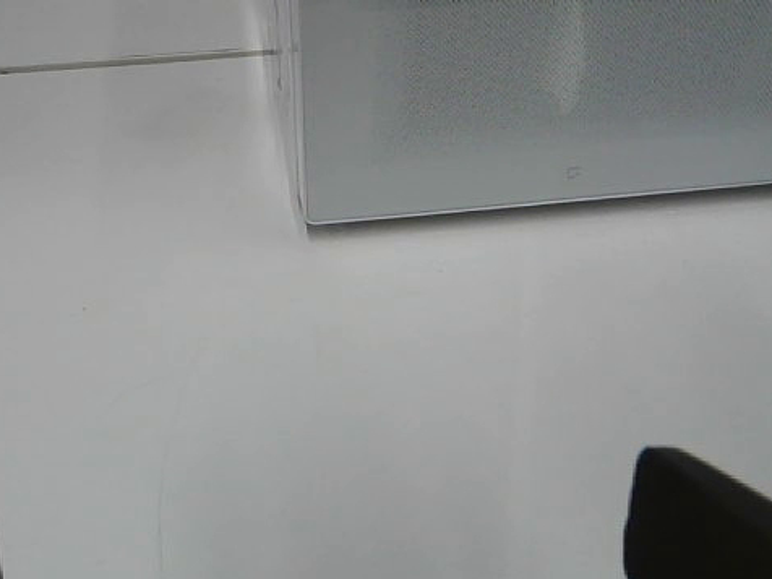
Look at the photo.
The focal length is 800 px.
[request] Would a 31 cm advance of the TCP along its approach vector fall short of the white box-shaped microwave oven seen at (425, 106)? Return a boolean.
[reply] true
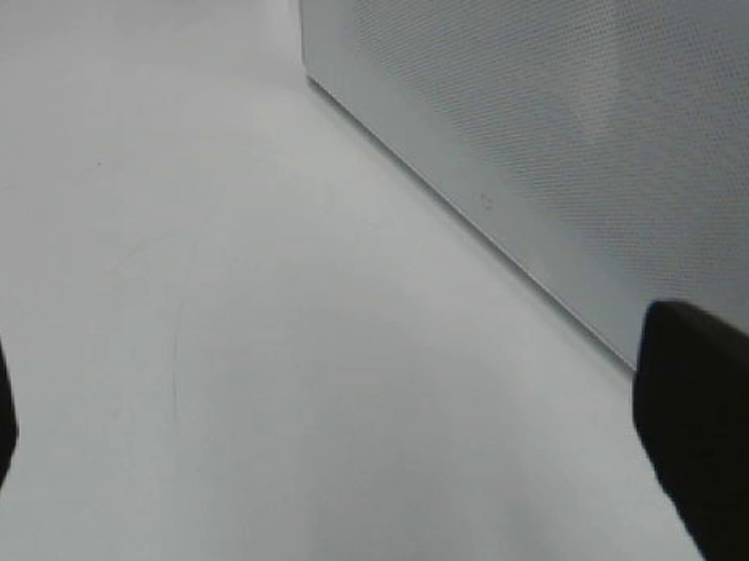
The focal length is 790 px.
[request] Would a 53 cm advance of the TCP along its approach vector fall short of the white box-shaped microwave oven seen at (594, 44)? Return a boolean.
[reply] false
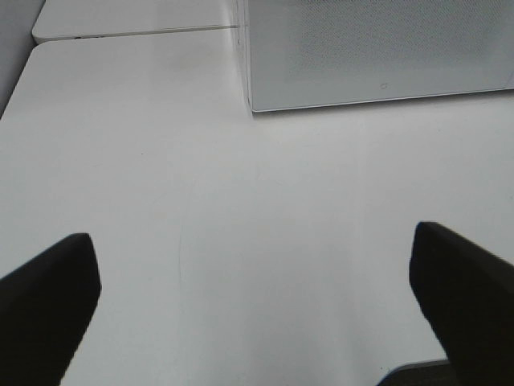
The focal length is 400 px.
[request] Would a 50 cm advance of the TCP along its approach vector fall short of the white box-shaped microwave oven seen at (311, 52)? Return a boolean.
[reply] false
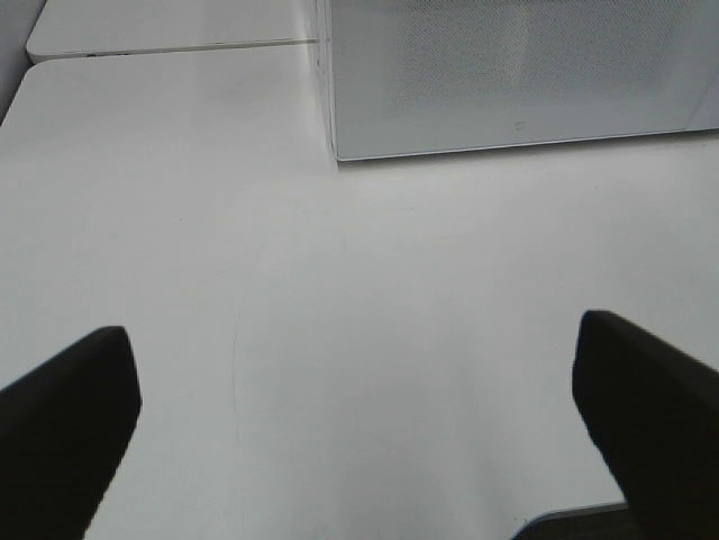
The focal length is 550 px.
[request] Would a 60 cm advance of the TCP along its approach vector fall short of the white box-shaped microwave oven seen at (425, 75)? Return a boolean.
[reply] false
